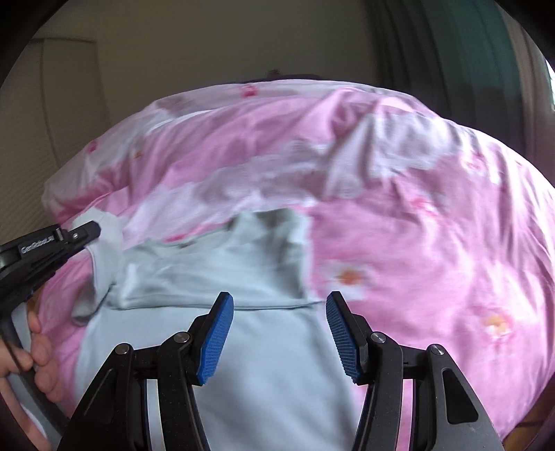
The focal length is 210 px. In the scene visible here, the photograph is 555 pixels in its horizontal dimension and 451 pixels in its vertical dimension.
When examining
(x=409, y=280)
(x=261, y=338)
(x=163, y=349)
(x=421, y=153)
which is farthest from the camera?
(x=421, y=153)

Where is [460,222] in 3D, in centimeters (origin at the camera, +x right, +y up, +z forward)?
(26.8, 2.3, 23.3)

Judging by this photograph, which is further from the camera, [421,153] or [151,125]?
[151,125]

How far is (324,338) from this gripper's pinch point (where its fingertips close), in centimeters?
7.2

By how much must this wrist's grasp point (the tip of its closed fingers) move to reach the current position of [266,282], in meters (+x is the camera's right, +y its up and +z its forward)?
(-0.017, -0.013, 0.105)

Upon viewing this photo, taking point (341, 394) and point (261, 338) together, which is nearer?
point (341, 394)

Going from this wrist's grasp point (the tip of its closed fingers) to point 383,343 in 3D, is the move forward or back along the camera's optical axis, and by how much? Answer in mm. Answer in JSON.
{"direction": "back", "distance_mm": 61}

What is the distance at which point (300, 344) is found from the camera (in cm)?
16.9

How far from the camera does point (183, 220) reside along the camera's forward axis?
369 mm

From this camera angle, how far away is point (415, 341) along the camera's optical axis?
0.154 m

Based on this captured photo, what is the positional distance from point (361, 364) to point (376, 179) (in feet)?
0.980

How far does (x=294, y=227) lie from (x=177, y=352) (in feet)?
0.728

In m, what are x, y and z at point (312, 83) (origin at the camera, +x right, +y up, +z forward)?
(0.094, 0.462, 0.510)

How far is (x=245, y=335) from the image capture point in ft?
0.602

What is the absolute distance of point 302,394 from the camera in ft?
0.434

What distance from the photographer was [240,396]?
137mm

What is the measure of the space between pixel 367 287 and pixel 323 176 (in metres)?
0.189

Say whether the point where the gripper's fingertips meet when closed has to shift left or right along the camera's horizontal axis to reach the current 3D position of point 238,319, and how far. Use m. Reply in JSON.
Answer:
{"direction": "left", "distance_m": 0.043}

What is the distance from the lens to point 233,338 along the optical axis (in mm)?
181

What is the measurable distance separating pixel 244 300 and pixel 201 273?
71 mm

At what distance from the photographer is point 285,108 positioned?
0.396m

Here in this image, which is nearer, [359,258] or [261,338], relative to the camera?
[261,338]

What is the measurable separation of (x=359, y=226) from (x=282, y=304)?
0.144m

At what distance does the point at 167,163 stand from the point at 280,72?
72.62 inches

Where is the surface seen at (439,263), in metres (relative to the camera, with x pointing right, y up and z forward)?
(0.193, -0.030, 0.205)

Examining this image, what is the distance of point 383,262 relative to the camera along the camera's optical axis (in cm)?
22.4

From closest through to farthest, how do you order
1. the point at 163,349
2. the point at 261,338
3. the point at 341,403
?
the point at 163,349 → the point at 341,403 → the point at 261,338
